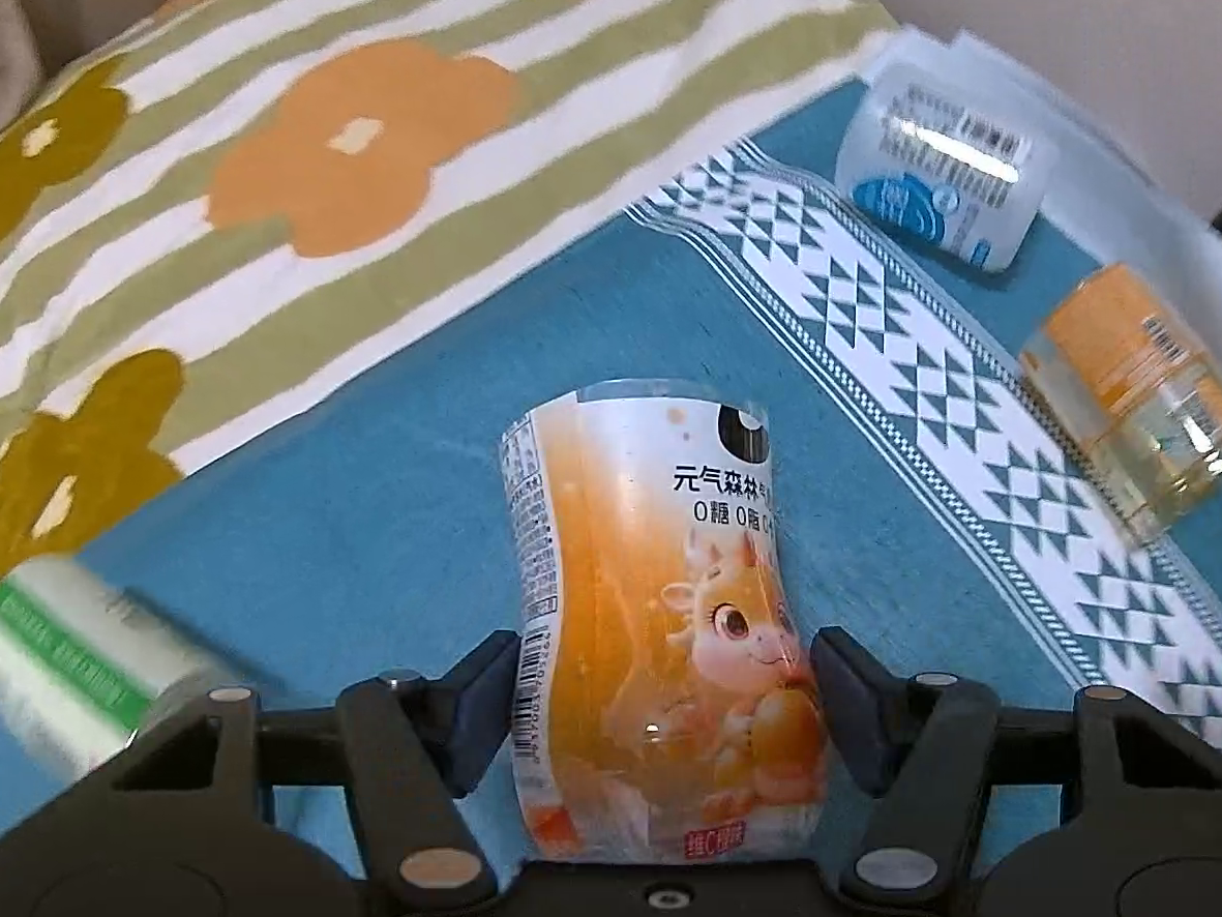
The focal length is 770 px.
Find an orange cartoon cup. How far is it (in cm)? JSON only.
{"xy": [654, 613], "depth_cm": 12.3}
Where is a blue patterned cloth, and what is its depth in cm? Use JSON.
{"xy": [396, 500], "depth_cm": 24.5}
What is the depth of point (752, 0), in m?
0.61
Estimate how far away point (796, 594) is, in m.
0.23
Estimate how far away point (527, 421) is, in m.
0.14
